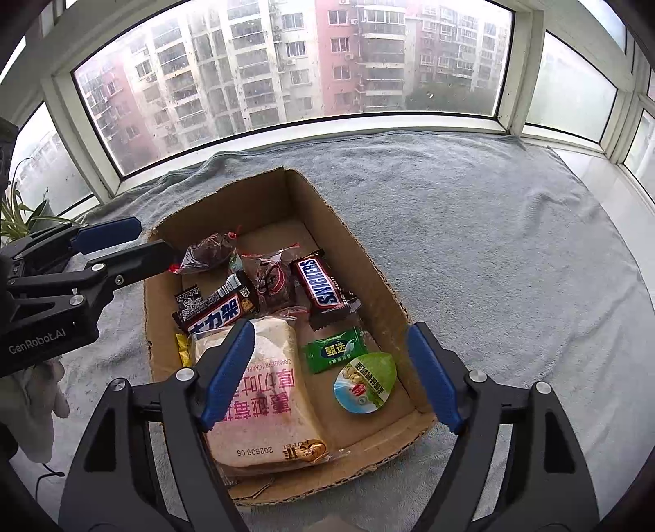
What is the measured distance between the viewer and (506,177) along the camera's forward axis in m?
0.321

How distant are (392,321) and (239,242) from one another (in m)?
0.189

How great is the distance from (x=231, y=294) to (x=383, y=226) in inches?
6.86

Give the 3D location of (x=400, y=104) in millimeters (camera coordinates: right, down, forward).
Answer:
(136, -290, 398)

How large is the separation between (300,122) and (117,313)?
41.5cm

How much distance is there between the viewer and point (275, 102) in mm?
365

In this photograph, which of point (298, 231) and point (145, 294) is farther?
point (298, 231)

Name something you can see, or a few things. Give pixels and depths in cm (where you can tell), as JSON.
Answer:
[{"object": "snacks", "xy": [326, 282], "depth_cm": 19.6}, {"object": "top ran windows", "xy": [287, 66]}, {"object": "grey blanket", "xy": [491, 229], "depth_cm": 26.0}, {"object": "box", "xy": [370, 262], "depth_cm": 17.0}]

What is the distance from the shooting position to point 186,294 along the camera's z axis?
0.711ft

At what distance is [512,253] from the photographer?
0.779 ft

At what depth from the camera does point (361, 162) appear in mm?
352

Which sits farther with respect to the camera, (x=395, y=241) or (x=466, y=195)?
(x=466, y=195)

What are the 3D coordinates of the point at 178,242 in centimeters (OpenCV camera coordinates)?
(-16.4, -1.8, 24.2)

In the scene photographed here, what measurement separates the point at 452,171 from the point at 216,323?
36.2 cm

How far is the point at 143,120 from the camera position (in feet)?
1.028

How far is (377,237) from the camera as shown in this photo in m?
0.266

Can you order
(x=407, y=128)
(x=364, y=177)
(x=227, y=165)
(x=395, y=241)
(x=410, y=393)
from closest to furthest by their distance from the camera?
(x=410, y=393) < (x=395, y=241) < (x=364, y=177) < (x=227, y=165) < (x=407, y=128)

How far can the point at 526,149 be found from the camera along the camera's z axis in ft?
1.259
